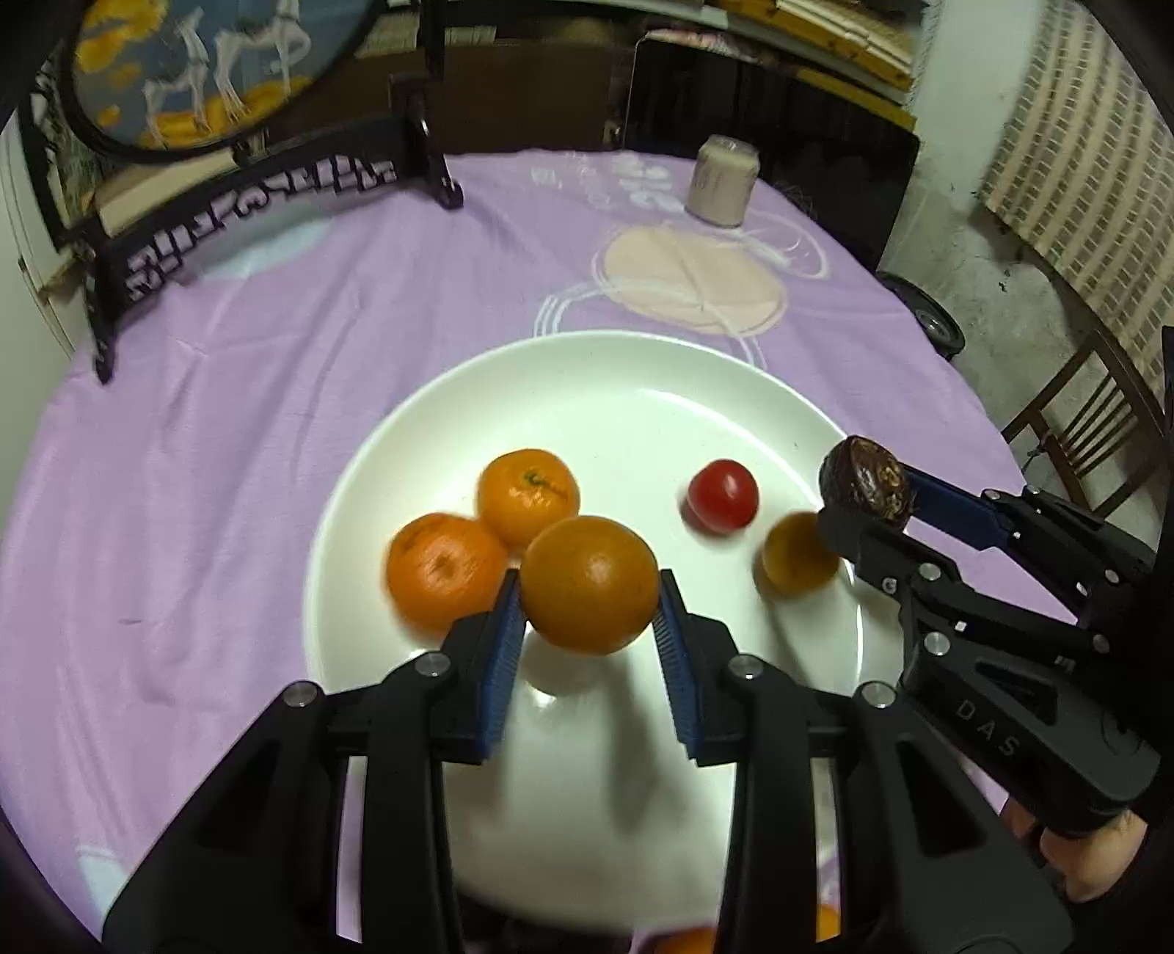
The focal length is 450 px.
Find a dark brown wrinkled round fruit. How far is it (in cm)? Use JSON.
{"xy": [862, 475], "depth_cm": 13.4}
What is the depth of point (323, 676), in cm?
11.8
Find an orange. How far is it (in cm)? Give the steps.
Location: (588, 574)
Edges: (520, 567), (657, 601)
Apparent size = √((657 - 520)² + (601 - 567)²) = 141 px
Actual size ≈ 3.4 cm
Depth = focal length · actual size / apparent size = 450 · 3.4 / 141 = 10.9 cm
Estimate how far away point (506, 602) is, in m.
0.10
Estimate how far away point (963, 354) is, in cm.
105.8
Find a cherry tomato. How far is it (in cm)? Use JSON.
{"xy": [723, 492], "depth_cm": 18.2}
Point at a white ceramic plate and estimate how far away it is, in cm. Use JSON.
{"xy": [588, 820], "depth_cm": 12.5}
